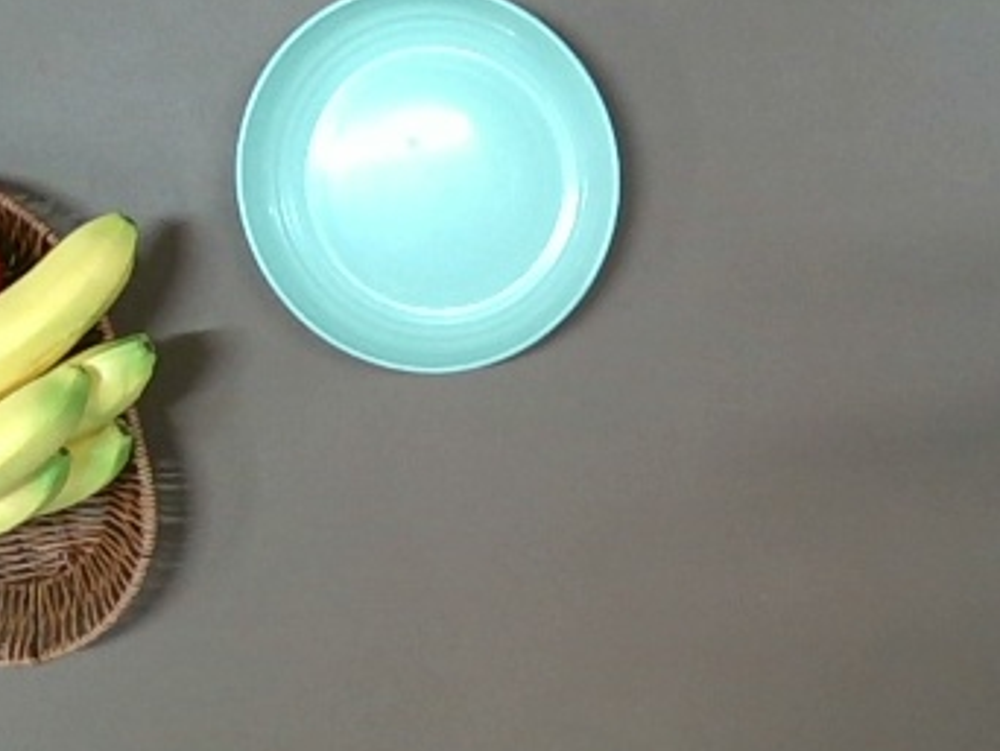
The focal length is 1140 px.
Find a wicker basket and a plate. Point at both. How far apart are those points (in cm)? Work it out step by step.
Wicker basket: pixel (30, 594), depth ≈ 65.6 cm
Plate: pixel (425, 168), depth ≈ 60.0 cm
Difference in the image plane ≈ 33.5 cm
Depth difference = 65.6 − 60.0 = 5.6 cm
Total distance = √(difference in the image plane² + depth difference²) = √(33.5² + 5.6²) = 34.0 cm
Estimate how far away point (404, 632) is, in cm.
66.5
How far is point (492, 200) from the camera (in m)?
0.602
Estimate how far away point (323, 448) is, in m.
0.642
